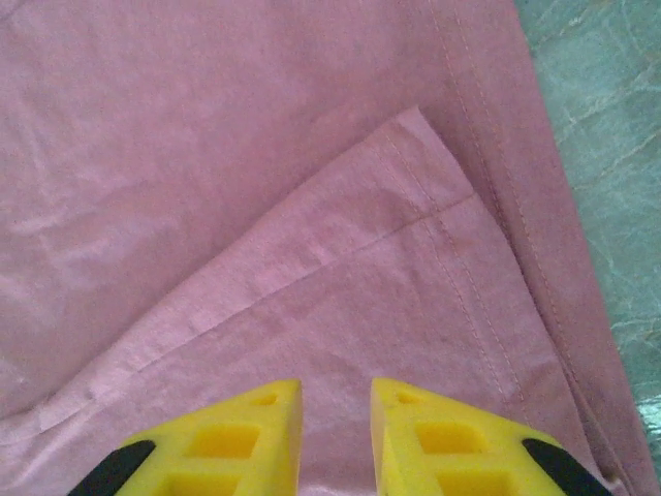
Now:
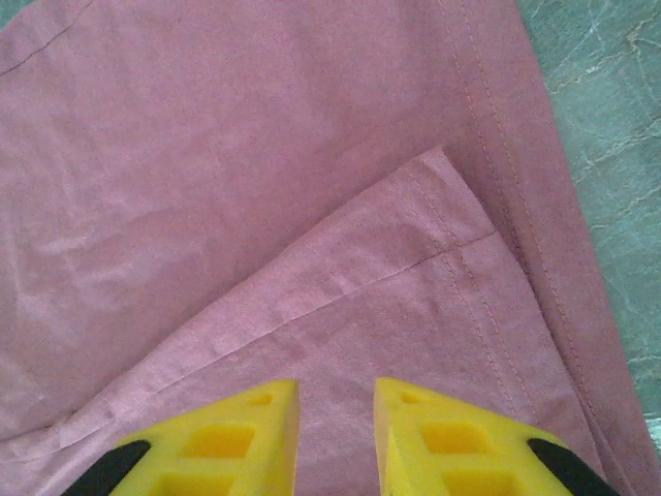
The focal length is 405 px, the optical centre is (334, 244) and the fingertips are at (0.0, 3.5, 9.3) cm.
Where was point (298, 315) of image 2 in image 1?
[276, 288]
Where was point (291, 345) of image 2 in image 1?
[270, 319]
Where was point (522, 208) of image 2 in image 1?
[502, 169]
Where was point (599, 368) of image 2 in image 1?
[582, 333]
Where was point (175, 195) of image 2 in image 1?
[149, 168]
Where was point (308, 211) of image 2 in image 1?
[284, 178]
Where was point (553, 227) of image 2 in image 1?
[534, 189]
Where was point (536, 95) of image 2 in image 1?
[517, 50]
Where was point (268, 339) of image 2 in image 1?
[247, 314]
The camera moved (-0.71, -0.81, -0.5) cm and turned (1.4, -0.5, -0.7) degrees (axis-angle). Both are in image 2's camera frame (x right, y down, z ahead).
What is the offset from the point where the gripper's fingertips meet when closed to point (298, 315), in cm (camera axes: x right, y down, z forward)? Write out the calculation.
In image 1: (276, 288)
Lens distortion: small
Corrected for the turn = (276, 288) rotated by (-1.4, 0.5, 0.7) degrees = (279, 297)
Parallax in x = 279 - 298 = -19 px
Pixels from centre = 279 - 334 = -55 px
Depth = (focal length · move right - pixels from centre · move ahead) / parallax = (405 · (-0.71) - (-55) · (-0.5)) / (-19) = (-287.55 - 27.5) / (-19) = -315.05 / (-19) = 16.6 cm
Right of the camera = (x - centre x) · depth / focal length = (298 - 334) · 16.6 / 405 = -1.5 cm
Down from the camera = (y - centre y) · depth / focal length = (315 - 244) · 16.6 / 405 = 2.9 cm
From the fingertips = (right, down, depth) - fingertips = (-1.5, 2.9, 16.6) - (0.0, 3.5, 9.3) = (-1.5, -0.6, 7.3) cm
Would closing now pinch that exact spot? no
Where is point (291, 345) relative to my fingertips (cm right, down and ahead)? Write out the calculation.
In image 1: (270, 319)
Lens distortion: small
Corrected for the turn = (270, 319) rotated by (-1.4, 0.5, 0.7) degrees = (272, 328)
Parallax in x = 272 - 291 = -19 px
Pixels from centre = 272 - 334 = -62 px
Depth = (focal length · move right - pixels from centre · move ahead) / parallax = (405 · (-0.71) - (-62) · (-0.5)) / (-19) = (-287.55 - 31) / (-19) = -318.55 / (-19) = 16.8 cm
Right of the camera = (x - centre x) · depth / focal length = (291 - 334) · 16.8 / 405 = -1.8 cm
Down from the camera = (y - centre y) · depth / focal length = (345 - 244) · 16.8 / 405 = 4.2 cm
From the fingertips = (right, down, depth) - fingertips = (-1.8, 4.2, 16.8) - (0.0, 3.5, 9.3) = (-1.8, 0.7, 7.5) cm
Would closing now pinch that exact spot? no
